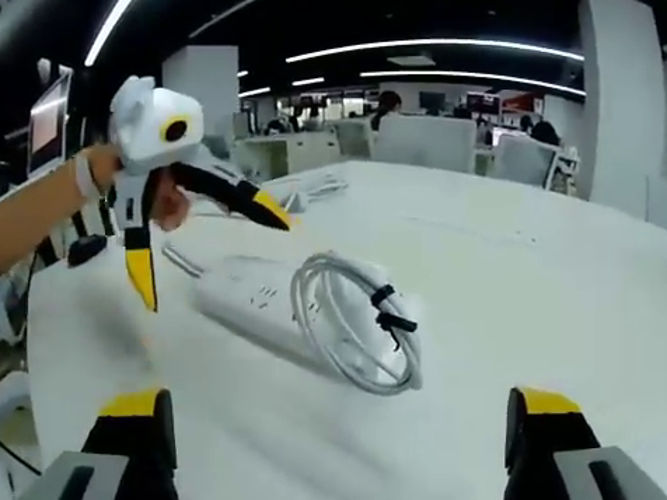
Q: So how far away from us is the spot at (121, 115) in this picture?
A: about 18.2 centimeters
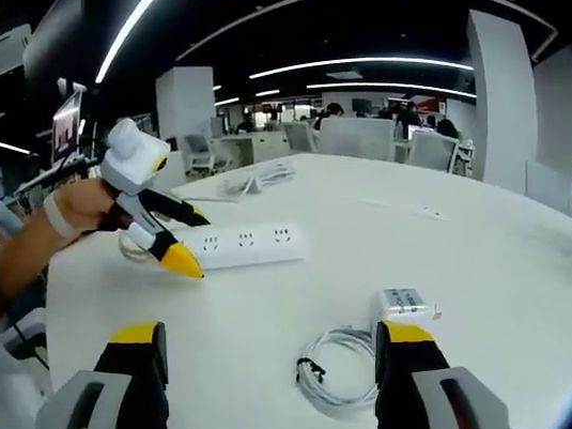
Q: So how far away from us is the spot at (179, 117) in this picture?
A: about 401.7 centimeters
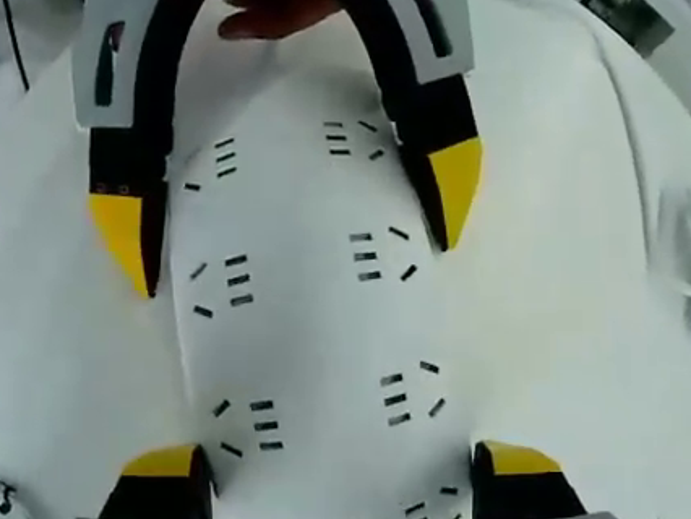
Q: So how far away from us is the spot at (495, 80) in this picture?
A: about 17.3 centimeters
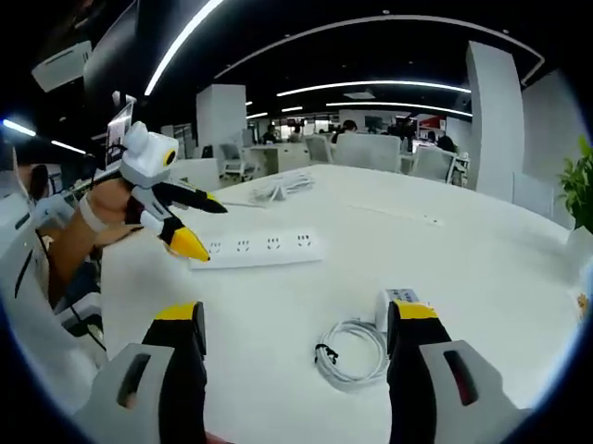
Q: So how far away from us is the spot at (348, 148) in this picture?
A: about 122.5 centimeters
